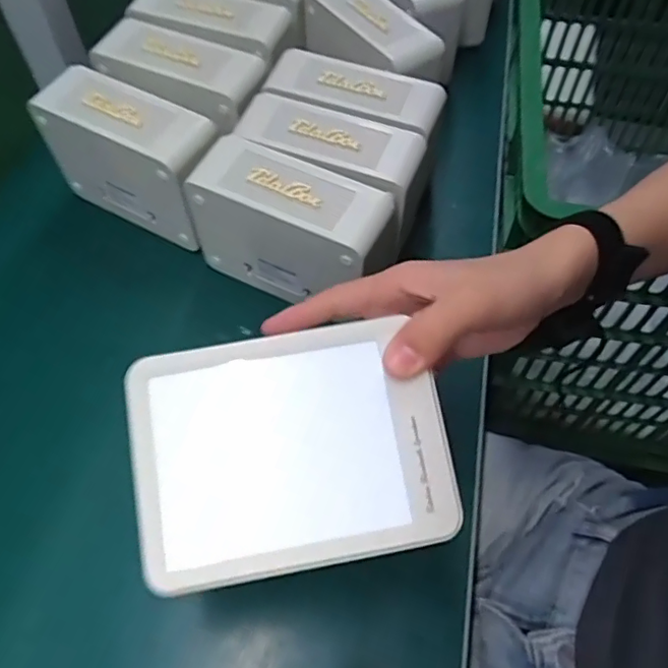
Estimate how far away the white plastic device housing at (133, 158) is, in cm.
47.0
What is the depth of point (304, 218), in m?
0.406
